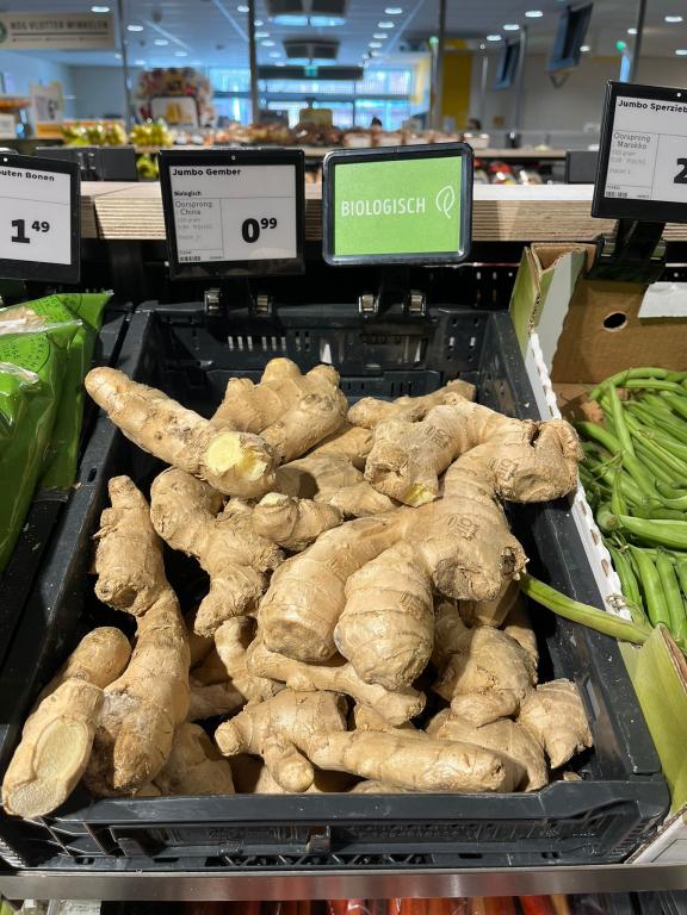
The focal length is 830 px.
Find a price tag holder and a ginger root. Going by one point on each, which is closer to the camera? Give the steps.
Price tag holder: at (397, 205), depth ≈ 54.1 cm
Ginger root: at (141, 680), depth ≈ 43.4 cm
Depths: 43.4 < 54.1
Answer: ginger root
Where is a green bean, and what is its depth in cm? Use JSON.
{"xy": [582, 611], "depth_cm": 45.0}
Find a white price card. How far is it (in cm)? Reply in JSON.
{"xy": [233, 211], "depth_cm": 54.3}
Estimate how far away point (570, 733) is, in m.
0.43
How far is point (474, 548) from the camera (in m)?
0.44
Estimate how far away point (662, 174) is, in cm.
52.4
